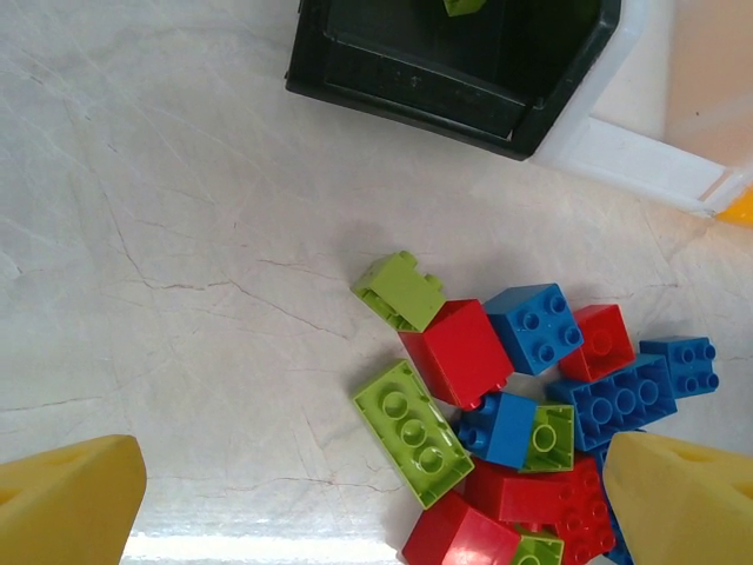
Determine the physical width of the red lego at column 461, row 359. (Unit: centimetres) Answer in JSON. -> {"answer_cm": 3.9}
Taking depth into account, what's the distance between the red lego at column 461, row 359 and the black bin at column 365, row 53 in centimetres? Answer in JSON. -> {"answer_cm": 13.5}
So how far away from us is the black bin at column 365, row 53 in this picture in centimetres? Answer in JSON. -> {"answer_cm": 18.6}
